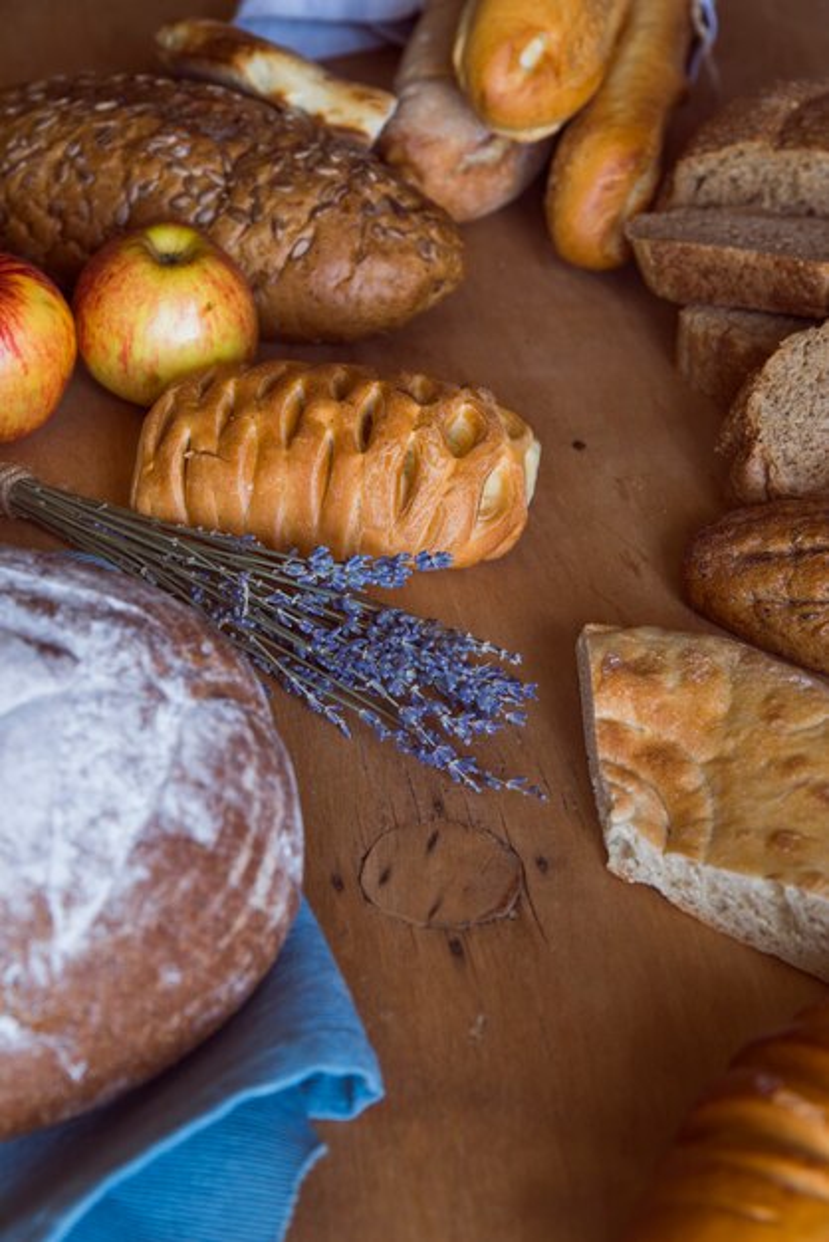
**distance camera the red apple located at (161,310)**
~0.877 meters

**How far is point (498,491) beyond point (286,828) as seen from the camera?**
~0.160 meters

**please estimate depth for point (193,506)**
~0.833 meters

**Point (205,354) is how far from the camera?**
~0.886 meters

**Based on this photo, what's the distance between the red apple located at (161,310) and point (193,506)?**
~0.092 meters

**Find the real distance, not the image one, between point (498,491) and point (205,354).**
~0.136 meters

